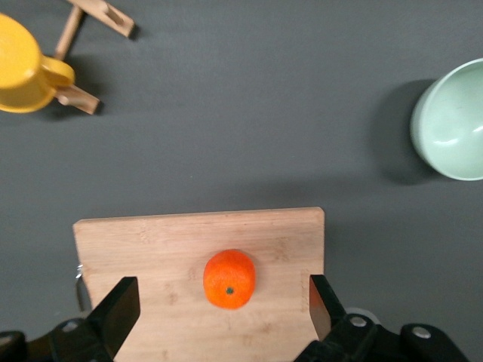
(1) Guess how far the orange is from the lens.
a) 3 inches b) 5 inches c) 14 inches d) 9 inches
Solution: c
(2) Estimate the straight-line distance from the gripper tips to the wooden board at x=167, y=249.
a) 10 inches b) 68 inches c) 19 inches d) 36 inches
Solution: a
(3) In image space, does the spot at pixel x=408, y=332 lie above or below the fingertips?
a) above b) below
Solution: b
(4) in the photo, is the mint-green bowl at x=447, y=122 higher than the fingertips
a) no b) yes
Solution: b
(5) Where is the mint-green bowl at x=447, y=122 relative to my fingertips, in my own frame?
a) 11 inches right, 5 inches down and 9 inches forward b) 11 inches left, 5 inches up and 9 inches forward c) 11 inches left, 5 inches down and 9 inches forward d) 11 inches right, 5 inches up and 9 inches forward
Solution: d
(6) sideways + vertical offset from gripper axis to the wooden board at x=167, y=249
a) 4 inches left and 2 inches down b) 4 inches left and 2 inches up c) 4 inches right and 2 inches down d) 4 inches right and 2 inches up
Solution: a
